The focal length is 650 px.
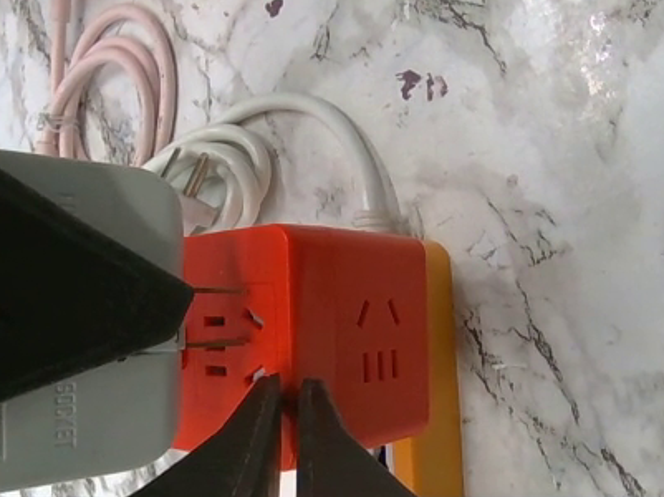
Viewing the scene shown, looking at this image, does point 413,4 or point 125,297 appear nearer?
point 125,297

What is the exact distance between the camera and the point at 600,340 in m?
0.193

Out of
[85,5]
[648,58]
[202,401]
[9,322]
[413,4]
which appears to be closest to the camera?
[9,322]

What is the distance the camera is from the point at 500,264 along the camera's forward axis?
0.214 metres

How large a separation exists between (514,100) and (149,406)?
148mm

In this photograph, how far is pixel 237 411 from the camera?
118mm

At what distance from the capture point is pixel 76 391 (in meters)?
0.126

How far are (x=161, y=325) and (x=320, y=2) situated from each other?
0.177 metres

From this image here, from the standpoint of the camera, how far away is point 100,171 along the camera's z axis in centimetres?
13.0

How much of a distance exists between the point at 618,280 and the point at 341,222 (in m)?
0.105

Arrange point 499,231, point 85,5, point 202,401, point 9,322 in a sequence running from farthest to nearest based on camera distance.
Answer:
1. point 85,5
2. point 499,231
3. point 202,401
4. point 9,322

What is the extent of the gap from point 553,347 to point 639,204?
0.161 feet

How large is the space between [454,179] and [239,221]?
3.70 inches

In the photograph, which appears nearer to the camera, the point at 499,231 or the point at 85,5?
the point at 499,231

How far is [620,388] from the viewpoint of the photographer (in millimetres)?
189

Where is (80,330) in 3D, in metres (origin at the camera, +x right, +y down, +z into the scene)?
(-0.047, 0.015, 0.119)

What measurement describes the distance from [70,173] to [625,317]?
0.505 feet

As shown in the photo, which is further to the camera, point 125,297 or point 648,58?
point 648,58

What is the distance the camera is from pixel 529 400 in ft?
0.677

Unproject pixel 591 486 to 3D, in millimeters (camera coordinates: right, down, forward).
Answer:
(80, 73, 193)

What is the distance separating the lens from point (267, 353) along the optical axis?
15.2 centimetres

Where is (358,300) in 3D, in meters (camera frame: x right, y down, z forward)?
(0.007, 0.014, 0.166)

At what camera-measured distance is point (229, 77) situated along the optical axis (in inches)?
11.74
